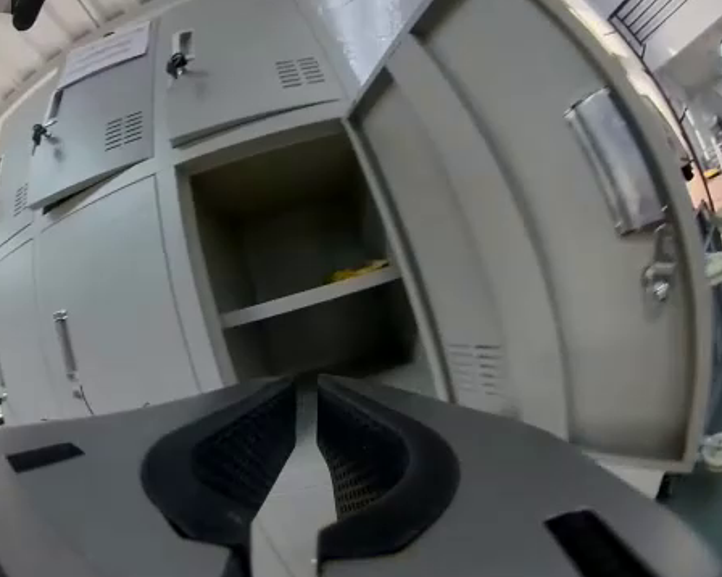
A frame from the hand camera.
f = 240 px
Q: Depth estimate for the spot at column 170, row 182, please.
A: Approx. 9.3 inches.
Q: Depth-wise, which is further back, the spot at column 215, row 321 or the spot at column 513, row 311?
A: The spot at column 215, row 321.
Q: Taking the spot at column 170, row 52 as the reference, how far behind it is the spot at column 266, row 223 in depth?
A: Approx. 13.9 inches.
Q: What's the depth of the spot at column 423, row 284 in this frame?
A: Approx. 11.5 inches.
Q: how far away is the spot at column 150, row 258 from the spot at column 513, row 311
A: Approx. 15.6 inches.
